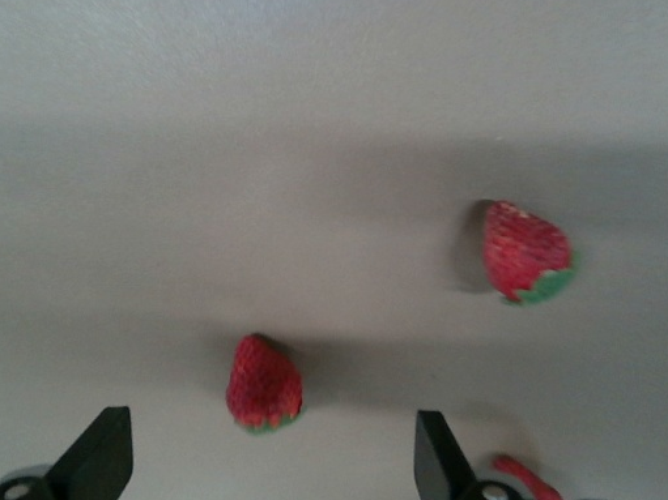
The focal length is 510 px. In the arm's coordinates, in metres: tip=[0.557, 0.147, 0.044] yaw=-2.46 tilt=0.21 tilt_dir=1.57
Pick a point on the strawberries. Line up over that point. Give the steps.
Strawberries: at (264, 383)
Going straight down, the gripper lands at: (301, 344)
Error right in the image ≈ -0.013 m
Error up in the image ≈ -0.009 m
Image right, in the arm's axes = (cos(yaw), sin(yaw)) = (cos(-2.46), sin(-2.46)) = (-0.777, -0.630)
Image up, in the arm's axes = (-sin(yaw), cos(yaw)) = (0.630, -0.777)
Move = error right × image right + error up × image up = -0.013 × (-0.777, -0.630) + (-0.009) × (0.630, -0.777) = (0.004, 0.015) m
Target = tip + move = (0.557, 0.147) + (0.004, 0.015) = (0.561, 0.162) m
Length of the move = √(0.004² + 0.015²) = 0.016 m
Lined up to begin with (within 0.02 m)? 0.016 < 0.02, so yes
